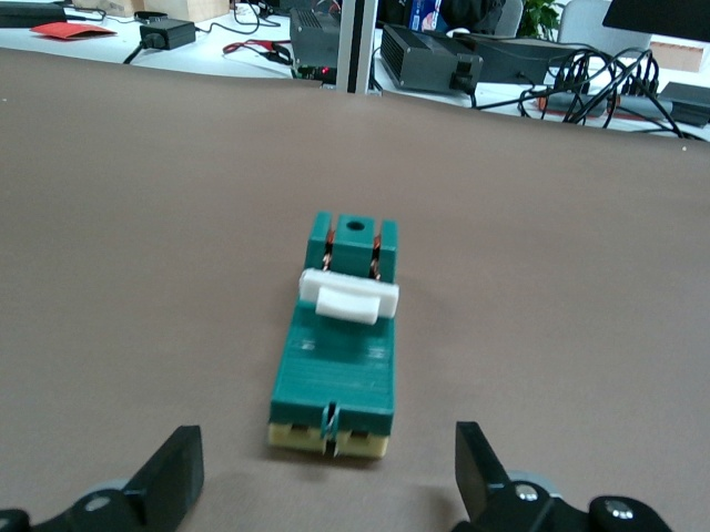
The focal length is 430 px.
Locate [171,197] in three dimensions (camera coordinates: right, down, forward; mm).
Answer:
(-129, -50, 295)

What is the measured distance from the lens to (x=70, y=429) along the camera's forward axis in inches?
6.08

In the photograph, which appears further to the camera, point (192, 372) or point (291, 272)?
point (291, 272)

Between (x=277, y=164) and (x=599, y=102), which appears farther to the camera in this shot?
(x=599, y=102)

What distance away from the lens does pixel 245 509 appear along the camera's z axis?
139 mm

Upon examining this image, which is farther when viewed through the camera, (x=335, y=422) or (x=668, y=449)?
(x=668, y=449)

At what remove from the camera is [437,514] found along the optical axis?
14.4 cm

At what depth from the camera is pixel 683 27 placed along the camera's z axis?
26.59 inches

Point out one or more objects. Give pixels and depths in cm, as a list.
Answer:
- switch (338, 345): 16.3 cm

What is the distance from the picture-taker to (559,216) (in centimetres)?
33.9

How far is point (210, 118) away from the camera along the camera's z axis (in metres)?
0.430

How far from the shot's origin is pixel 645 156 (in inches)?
19.25

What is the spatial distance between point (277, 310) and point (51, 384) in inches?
3.83

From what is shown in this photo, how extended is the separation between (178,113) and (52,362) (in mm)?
325

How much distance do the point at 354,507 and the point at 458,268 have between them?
158mm

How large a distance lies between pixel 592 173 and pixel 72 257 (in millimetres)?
445

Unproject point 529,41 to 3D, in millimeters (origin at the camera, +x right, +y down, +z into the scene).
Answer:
(296, -397, 736)

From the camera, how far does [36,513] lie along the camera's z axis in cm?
13.2
